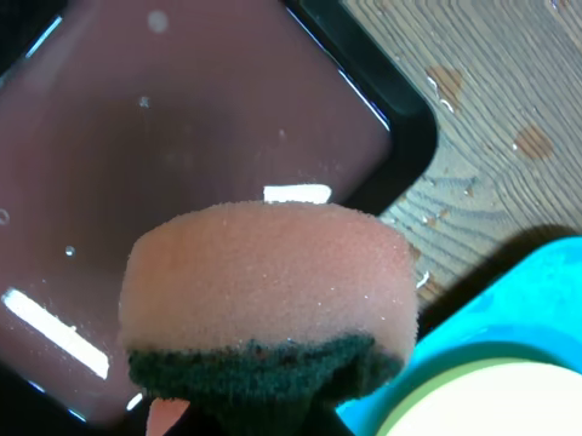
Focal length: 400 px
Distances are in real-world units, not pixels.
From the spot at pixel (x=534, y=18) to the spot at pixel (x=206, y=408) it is 27.0 cm.
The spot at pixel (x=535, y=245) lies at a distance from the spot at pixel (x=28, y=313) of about 31.5 cm.
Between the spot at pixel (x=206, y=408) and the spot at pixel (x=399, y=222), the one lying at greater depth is the spot at pixel (x=399, y=222).
